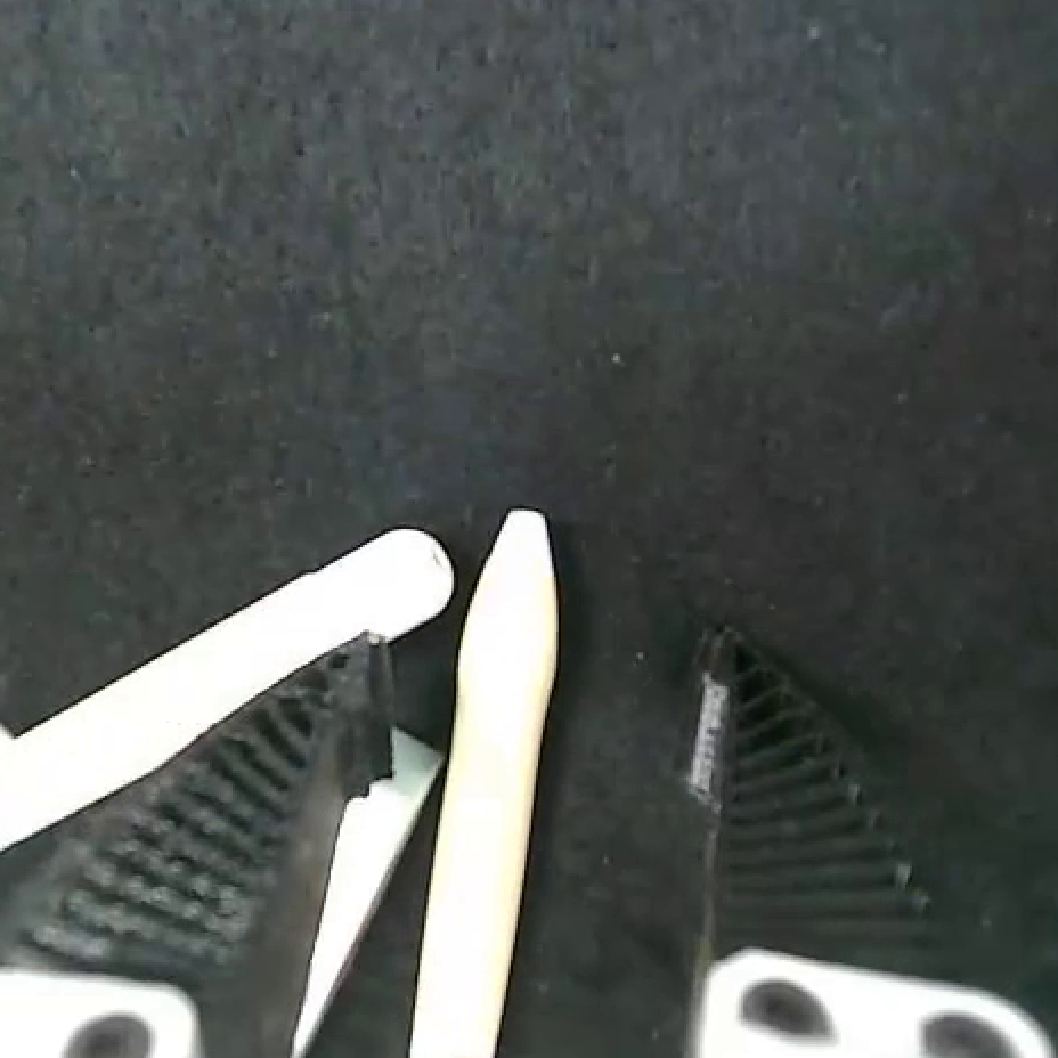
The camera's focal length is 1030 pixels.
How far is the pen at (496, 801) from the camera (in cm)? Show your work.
Real span ~ 1.2 cm
Edge pixels: (442, 795), (533, 806)
Apparent span = sqrt((533 - 442)**2 + (806 - 795)**2) = 92 px
Distance from the camera = focal length * real span / apparent span = 1030 * 1.2 / 92 = 13.4 cm
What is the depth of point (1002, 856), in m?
0.128
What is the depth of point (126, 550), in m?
0.145
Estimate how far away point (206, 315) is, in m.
0.134
